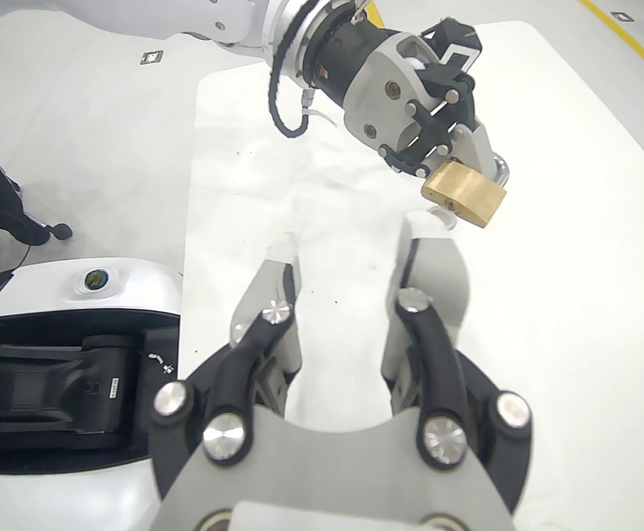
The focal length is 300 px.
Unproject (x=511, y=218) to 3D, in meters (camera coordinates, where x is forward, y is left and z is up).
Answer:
(0.324, -0.215, 0.053)

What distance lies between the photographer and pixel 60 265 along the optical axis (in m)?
0.741

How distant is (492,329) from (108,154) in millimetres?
2146

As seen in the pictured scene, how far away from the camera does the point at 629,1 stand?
173.4 cm

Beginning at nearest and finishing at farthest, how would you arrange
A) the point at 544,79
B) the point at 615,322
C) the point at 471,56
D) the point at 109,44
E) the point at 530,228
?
the point at 471,56 < the point at 615,322 < the point at 530,228 < the point at 544,79 < the point at 109,44

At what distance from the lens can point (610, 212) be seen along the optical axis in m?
0.314

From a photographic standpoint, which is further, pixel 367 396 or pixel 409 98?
pixel 367 396

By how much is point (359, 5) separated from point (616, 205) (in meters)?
0.360

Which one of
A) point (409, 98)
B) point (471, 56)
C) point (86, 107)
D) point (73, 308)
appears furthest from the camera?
point (86, 107)

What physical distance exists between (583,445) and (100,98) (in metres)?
2.774

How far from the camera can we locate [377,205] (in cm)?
34.8

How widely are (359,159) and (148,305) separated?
57.1cm

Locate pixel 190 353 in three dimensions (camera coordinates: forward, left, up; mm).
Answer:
(308, 132, -90)

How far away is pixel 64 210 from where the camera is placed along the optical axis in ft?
5.054

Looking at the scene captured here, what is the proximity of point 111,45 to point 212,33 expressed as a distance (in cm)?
304.9

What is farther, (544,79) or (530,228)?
(544,79)

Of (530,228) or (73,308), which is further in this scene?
(73,308)

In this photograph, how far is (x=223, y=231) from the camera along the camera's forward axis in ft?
1.190

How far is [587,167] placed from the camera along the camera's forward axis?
0.339m

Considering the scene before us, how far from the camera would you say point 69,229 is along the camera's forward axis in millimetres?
1455

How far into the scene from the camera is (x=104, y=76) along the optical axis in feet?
6.592

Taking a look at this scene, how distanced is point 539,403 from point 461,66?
0.297 meters

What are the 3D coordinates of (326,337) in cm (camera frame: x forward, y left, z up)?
(29.3, -0.7, -6.9)
